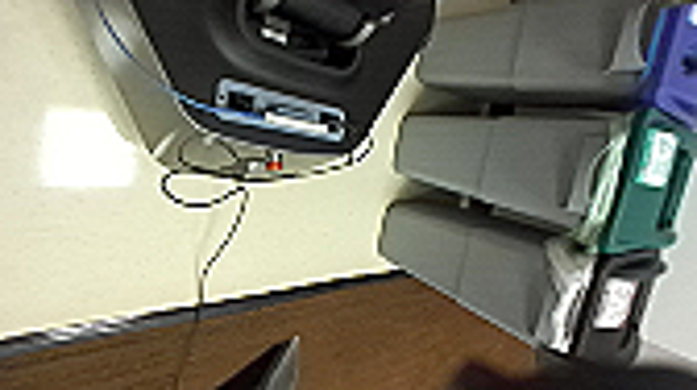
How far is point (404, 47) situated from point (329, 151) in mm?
272

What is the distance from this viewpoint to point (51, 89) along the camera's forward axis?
2.268 ft

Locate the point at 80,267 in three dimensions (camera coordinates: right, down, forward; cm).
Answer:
(-54.8, 14.9, 77.1)

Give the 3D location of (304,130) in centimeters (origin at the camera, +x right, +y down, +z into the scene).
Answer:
(-6.6, -9.8, 57.4)

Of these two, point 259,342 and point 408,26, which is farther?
point 259,342

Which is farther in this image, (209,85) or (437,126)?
(437,126)

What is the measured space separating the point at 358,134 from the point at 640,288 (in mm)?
840

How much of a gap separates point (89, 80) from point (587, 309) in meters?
1.137

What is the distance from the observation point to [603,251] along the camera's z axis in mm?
795

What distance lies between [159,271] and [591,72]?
1.064 m

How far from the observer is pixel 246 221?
3.200ft

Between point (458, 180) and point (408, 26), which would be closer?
point (408, 26)

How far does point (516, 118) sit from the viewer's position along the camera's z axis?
0.961m

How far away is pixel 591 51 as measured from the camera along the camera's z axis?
0.822 m

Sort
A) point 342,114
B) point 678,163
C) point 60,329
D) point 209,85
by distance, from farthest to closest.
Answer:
1. point 678,163
2. point 60,329
3. point 342,114
4. point 209,85

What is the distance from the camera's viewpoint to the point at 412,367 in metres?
1.621

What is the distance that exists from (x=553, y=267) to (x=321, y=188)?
2.049ft

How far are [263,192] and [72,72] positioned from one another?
46.6 centimetres

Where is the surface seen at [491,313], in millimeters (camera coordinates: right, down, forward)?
(373, 308, 978)

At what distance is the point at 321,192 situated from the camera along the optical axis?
1.107 meters

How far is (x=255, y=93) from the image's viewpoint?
0.533 metres

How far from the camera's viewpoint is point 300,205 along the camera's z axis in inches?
42.08

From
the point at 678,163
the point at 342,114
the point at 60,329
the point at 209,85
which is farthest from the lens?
the point at 678,163
